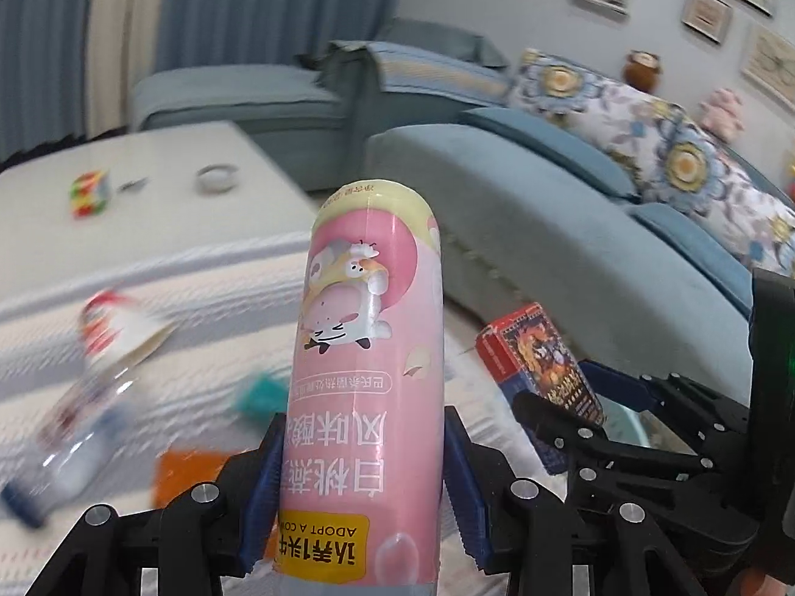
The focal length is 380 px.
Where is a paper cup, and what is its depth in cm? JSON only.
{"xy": [117, 332], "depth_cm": 27.8}
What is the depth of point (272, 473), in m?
0.091
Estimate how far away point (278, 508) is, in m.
0.092
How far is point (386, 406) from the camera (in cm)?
9.1
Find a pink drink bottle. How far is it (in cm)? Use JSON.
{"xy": [365, 436], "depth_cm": 8.6}
